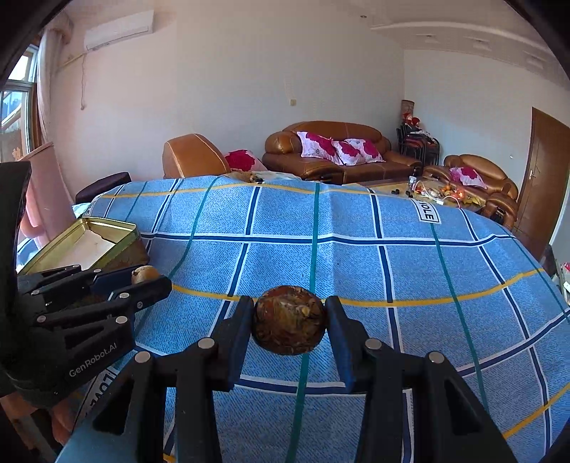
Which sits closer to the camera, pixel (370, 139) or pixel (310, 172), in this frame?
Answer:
pixel (310, 172)
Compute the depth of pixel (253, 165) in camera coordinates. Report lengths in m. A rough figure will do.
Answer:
around 1.8 meters
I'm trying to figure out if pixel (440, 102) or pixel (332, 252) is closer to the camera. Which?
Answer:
pixel (332, 252)
